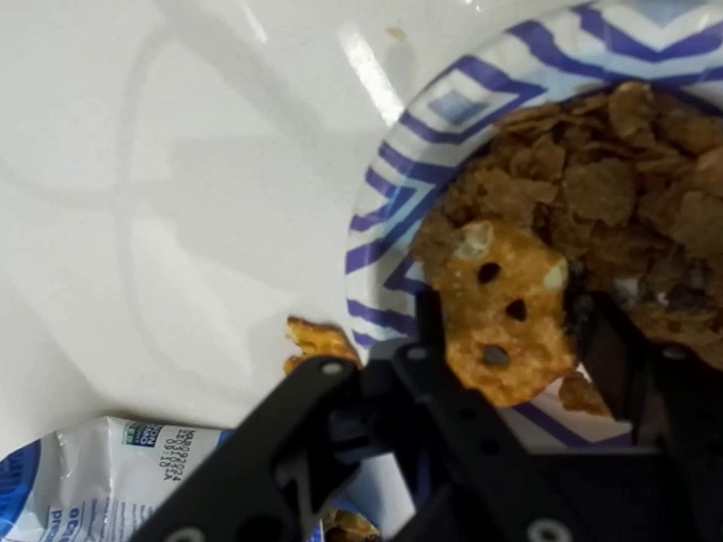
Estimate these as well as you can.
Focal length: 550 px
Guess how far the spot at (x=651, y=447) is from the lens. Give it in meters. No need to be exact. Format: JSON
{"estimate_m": 0.10}

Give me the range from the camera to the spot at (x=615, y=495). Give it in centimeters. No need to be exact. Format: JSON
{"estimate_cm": 8}

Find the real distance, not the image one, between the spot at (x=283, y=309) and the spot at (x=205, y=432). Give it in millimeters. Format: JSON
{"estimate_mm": 72}

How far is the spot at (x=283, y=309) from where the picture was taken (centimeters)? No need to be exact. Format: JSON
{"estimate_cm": 21}

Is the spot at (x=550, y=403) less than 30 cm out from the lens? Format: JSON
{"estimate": true}

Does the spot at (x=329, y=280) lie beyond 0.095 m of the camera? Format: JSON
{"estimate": true}

